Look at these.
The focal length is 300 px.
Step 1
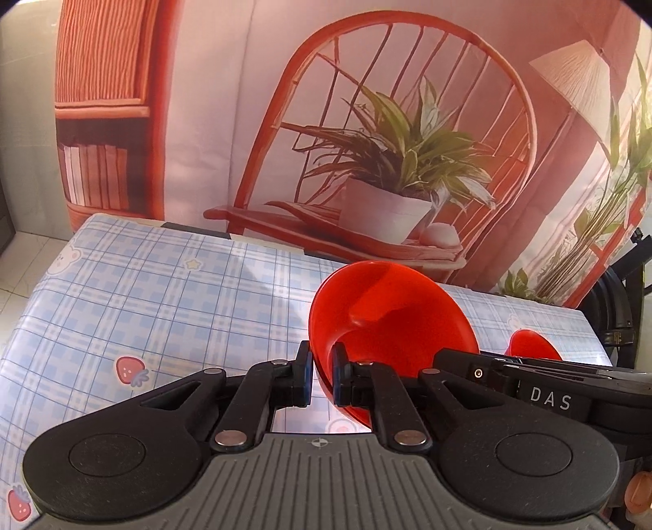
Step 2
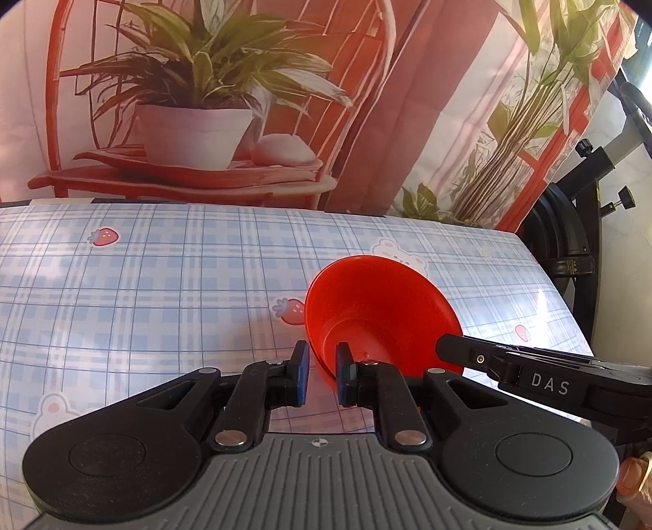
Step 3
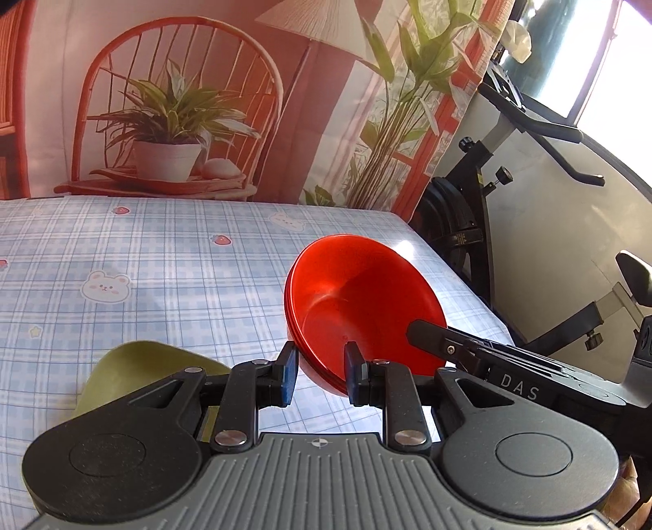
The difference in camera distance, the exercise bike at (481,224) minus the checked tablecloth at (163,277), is 441 mm.
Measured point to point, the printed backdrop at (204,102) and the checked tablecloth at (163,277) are 329 mm apart.
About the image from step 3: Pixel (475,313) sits 503 mm from the camera.
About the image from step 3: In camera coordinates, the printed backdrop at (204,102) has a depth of 450 mm.
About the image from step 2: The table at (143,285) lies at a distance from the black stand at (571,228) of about 806 mm.
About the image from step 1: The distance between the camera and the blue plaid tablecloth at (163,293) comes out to 247 mm.
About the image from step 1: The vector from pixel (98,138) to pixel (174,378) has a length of 326 mm.
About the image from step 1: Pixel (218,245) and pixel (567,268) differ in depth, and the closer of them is pixel (218,245).
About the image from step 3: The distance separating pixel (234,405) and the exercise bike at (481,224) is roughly 867 mm.
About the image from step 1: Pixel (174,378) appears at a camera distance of 197 mm.
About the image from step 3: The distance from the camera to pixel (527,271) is 888 mm.
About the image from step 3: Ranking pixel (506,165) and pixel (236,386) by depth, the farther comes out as pixel (506,165).
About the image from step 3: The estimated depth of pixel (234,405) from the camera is 72 mm.
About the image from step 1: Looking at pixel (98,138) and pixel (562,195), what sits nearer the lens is pixel (98,138).
